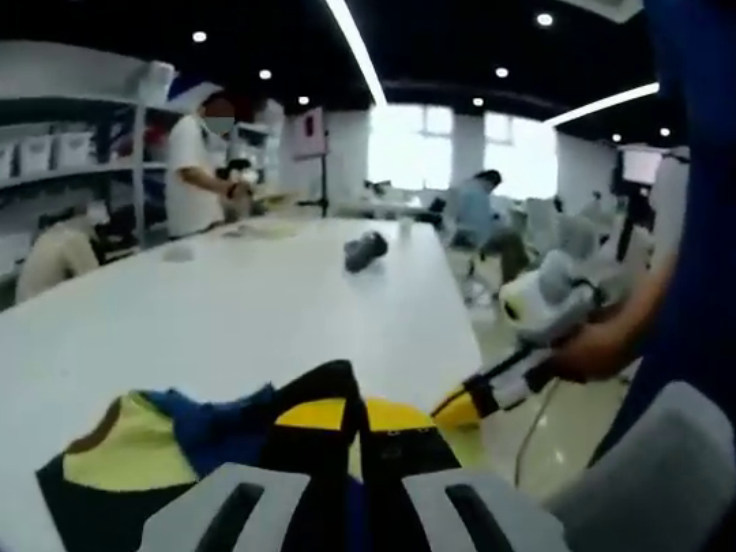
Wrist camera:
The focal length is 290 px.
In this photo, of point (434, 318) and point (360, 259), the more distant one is point (360, 259).
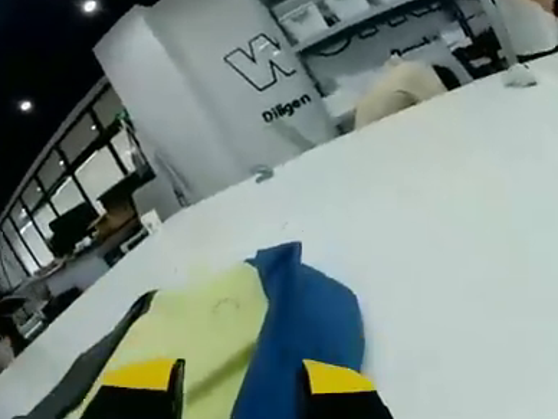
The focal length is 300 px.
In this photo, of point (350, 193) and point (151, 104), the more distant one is point (151, 104).
